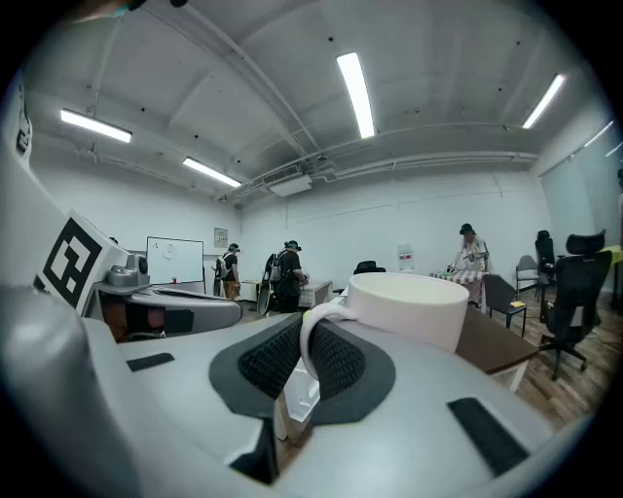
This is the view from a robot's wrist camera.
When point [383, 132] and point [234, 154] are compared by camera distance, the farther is point [234, 154].
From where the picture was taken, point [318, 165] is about 278 cm away.
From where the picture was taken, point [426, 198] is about 235 cm away.
